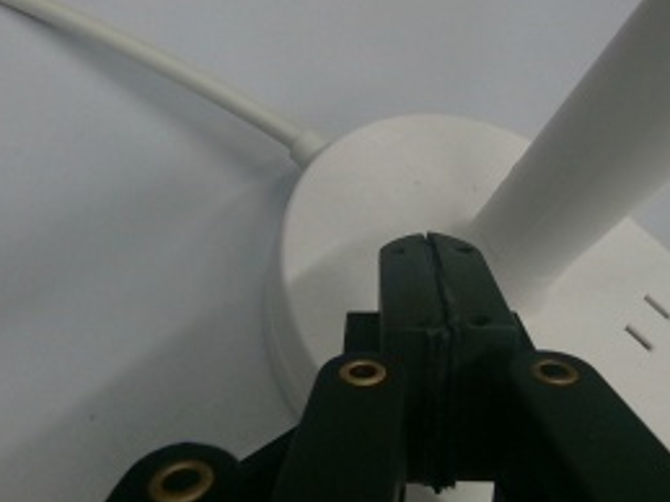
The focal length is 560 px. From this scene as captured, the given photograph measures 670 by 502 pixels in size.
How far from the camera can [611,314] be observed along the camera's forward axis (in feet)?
0.436

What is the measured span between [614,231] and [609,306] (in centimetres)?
2.5

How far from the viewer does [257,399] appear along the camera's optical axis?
13.5 centimetres

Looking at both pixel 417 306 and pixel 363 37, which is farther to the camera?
pixel 363 37

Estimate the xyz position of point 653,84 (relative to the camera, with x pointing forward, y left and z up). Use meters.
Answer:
(0.075, -0.045, 0.023)

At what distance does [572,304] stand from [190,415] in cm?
9.3

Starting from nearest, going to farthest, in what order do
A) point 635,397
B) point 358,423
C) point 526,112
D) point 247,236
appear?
point 358,423 → point 635,397 → point 247,236 → point 526,112

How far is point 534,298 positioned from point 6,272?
4.81 inches

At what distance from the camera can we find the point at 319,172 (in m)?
0.135

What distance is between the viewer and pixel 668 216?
0.202 m

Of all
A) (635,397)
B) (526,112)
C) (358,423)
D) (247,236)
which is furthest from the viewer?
(526,112)

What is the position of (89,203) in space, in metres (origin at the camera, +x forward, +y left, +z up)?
(0.152, 0.065, 0.013)

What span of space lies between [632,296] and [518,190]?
0.058 metres

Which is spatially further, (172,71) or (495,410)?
(172,71)

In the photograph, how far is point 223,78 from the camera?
0.186 metres

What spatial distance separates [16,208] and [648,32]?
14.5cm

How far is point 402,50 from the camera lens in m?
0.214

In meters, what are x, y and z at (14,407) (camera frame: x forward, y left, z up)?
(0.123, 0.068, -0.033)

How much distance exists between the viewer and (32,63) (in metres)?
0.171

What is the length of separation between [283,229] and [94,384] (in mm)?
55

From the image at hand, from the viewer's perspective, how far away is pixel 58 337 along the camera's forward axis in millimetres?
132

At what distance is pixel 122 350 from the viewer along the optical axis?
134mm

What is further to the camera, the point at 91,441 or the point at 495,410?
the point at 91,441
